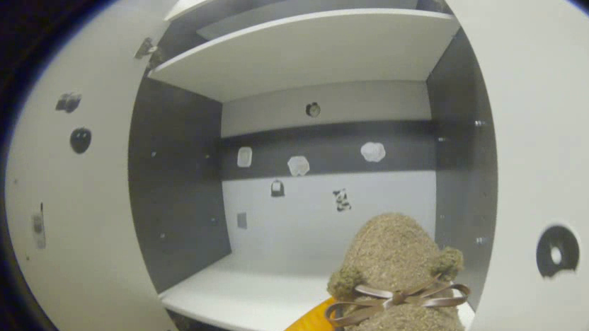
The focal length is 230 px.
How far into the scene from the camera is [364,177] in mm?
440

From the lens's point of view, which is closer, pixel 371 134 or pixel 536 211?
pixel 536 211

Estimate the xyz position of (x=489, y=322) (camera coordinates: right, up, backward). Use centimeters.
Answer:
(17.7, -16.4, -10.1)

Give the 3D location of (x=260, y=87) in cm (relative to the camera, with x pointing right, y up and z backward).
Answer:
(-8.5, 20.3, -49.2)

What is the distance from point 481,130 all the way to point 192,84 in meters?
0.51

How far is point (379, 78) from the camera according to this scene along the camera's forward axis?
1.430ft

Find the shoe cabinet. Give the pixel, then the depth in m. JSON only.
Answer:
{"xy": [328, 49], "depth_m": 0.331}

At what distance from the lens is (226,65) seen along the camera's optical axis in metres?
0.37

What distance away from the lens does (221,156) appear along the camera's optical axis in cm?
55.1

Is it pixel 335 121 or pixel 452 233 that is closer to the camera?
pixel 452 233

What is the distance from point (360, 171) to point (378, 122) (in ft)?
0.41

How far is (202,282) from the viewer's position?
13.75 inches

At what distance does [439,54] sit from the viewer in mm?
285

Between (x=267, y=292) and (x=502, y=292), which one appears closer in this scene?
(x=502, y=292)

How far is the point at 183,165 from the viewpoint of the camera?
42.2cm

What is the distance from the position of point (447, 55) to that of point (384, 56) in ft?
0.36

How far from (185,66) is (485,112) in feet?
1.49

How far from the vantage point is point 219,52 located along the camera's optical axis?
31.5cm
